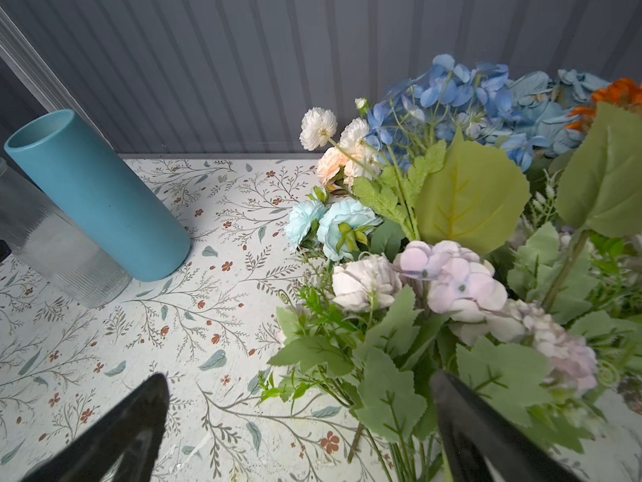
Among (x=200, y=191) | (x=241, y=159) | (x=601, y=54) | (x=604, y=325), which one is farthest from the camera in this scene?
(x=241, y=159)

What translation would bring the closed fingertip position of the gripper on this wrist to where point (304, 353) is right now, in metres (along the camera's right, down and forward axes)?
(-0.005, 0.026, 0.098)

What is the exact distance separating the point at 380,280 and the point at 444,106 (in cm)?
20.7

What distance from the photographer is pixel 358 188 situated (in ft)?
0.97

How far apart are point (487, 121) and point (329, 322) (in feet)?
0.90

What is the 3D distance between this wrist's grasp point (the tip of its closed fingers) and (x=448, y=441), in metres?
0.05

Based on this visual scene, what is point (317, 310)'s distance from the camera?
0.20m

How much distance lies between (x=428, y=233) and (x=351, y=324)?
0.13 metres

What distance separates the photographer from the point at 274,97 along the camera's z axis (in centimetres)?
48.0

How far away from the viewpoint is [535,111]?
0.969 feet

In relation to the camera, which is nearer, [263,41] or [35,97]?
[263,41]

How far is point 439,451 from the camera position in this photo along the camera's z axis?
232 mm

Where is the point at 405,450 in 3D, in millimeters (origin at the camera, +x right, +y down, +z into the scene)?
(55, 130, 186)

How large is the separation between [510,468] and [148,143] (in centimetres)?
81.1

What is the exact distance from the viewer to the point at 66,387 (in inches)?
12.48

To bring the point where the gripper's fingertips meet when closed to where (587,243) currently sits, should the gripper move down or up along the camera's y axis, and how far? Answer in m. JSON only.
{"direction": "up", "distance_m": 0.047}

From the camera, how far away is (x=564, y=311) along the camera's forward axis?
0.21 metres

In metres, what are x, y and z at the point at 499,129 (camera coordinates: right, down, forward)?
(0.196, -0.115, 0.310)

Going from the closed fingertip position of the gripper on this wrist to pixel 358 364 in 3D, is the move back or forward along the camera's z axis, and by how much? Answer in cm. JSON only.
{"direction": "forward", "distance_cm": 10.2}

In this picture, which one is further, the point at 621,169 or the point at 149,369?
the point at 149,369

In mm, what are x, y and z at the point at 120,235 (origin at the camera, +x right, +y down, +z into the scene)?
(-248, -6, 317)

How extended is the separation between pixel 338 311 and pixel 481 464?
11.3 cm

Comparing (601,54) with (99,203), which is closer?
(99,203)

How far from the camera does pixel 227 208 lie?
0.46 metres

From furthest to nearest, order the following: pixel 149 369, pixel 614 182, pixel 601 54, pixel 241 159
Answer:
1. pixel 241 159
2. pixel 601 54
3. pixel 149 369
4. pixel 614 182

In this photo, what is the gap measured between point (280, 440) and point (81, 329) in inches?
12.80

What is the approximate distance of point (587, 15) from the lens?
0.32 meters
